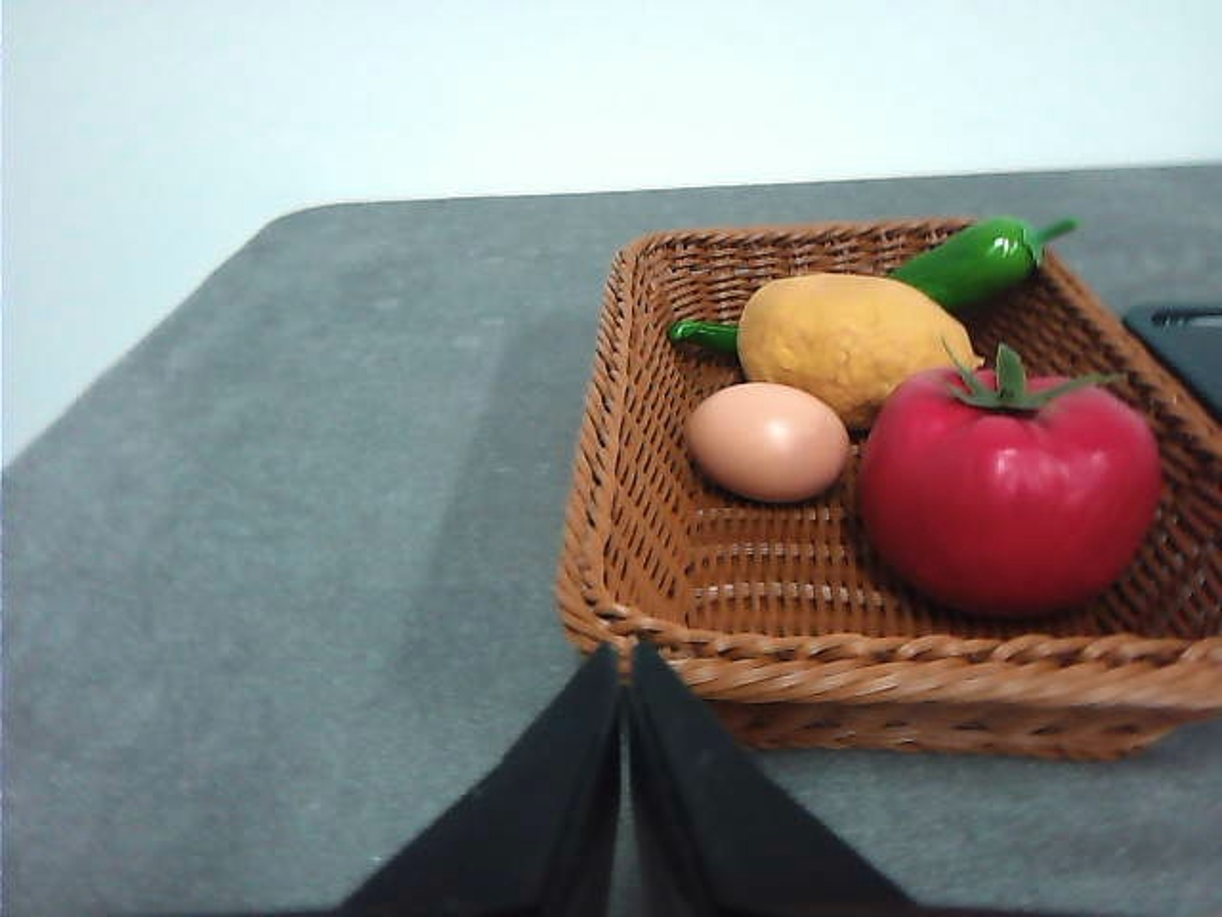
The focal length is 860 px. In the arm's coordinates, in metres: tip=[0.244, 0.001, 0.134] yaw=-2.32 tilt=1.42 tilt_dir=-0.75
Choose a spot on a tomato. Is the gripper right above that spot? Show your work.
Tomato: at (1009, 488)
Going straight down, the gripper lands: below the picture
Offset right in the picture ≈ 0.102 m
Offset up in the picture ≈ 0.108 m
Picture right, in the arm's axes = (cos(yaw), sin(yaw)) = (cos(-2.32), sin(-2.32)) = (-0.681, -0.732)
Picture up, in the arm's axes = (-sin(yaw), cos(yaw)) = (0.732, -0.681)
Move = offset right × picture right + offset up × picture up = 0.102 × (-0.681, -0.732) + 0.108 × (0.732, -0.681) = (0.010, -0.148) m
New position = tip + move = (0.244, 0.001) + (0.010, -0.148) = (0.254, -0.147) m
Distance to move = √(0.010² + (-0.148)²) = 0.148 m
Lined up (within 0.02 m)? 0.148 ≥ 0.02, so no
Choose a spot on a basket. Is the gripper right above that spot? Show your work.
Basket: at (650, 575)
Going straight down, the gripper lands: below the picture
Offset right in the picture ≈ 0.004 m
Offset up in the picture ≈ 0.124 m
Picture right, in the arm's axes = (cos(yaw), sin(yaw)) = (cos(-2.32), sin(-2.32)) = (-0.681, -0.732)
Picture up, in the arm's axes = (-sin(yaw), cos(yaw)) = (0.732, -0.681)
Move = offset right × picture right + offset up × picture up = 0.004 × (-0.681, -0.732) + 0.124 × (0.732, -0.681) = (0.088, -0.087) m
New position = tip + move = (0.244, 0.001) + (0.088, -0.087) = (0.332, -0.086) m
Distance to move = √(0.088² + (-0.087)²) = 0.124 m
Lined up (within 0.02 m)? 0.124 ≥ 0.02, so no
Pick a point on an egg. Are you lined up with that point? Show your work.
Egg: at (766, 438)
Going straight down, the gripper lands: below the picture
Offset right in the picture ≈ 0.047 m
Offset up in the picture ≈ 0.179 m
Picture right, in the arm's axes = (cos(yaw), sin(yaw)) = (cos(-2.32), sin(-2.32)) = (-0.681, -0.732)
Picture up, in the arm's axes = (-sin(yaw), cos(yaw)) = (0.732, -0.681)
Move = offset right × picture right + offset up × picture up = 0.047 × (-0.681, -0.732) + 0.179 × (0.732, -0.681) = (0.099, -0.156) m
New position = tip + move = (0.244, 0.001) + (0.099, -0.156) = (0.343, -0.155) m
Distance to move = √(0.099² + (-0.156)²) = 0.185 m
Lined up (within 0.02 m)? 0.185 ≥ 0.02, so no
